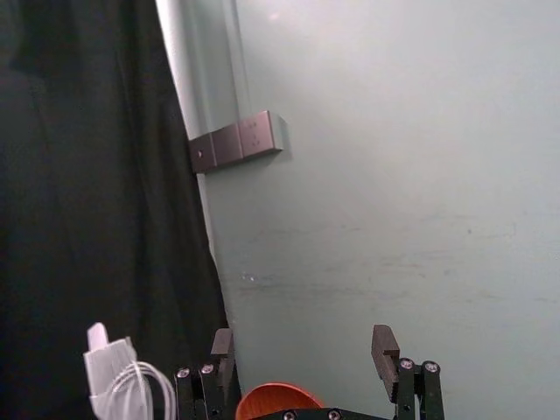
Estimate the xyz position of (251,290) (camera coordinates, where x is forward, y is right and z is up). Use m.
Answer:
(0.880, -0.071, -0.205)

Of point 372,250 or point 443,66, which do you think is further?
point 372,250

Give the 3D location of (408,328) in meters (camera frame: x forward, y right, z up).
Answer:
(0.670, 0.251, -0.230)

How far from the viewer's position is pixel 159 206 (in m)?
0.86

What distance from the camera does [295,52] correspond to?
0.75 m

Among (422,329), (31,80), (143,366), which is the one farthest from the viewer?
(31,80)

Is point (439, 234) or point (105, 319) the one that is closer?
point (439, 234)

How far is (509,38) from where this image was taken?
0.54 m

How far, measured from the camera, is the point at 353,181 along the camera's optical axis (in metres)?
0.71

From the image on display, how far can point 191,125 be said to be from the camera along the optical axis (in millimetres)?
896

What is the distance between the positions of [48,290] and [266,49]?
2.319 ft

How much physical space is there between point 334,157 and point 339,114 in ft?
0.29

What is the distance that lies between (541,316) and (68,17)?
1.09 meters

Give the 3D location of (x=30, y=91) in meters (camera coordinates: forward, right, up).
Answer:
(0.704, -0.514, 0.247)

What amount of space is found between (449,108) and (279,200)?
1.299 feet

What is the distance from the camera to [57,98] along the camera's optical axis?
0.73 meters

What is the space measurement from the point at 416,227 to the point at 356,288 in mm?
178

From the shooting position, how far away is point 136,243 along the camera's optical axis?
824 millimetres

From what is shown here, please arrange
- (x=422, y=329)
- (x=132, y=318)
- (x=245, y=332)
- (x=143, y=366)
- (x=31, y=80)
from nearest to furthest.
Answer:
1. (x=143, y=366)
2. (x=422, y=329)
3. (x=31, y=80)
4. (x=132, y=318)
5. (x=245, y=332)

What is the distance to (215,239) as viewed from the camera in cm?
93.4

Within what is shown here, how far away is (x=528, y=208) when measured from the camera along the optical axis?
1.798 ft

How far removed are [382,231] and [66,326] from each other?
2.274 ft

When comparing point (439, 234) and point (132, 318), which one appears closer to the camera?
point (439, 234)
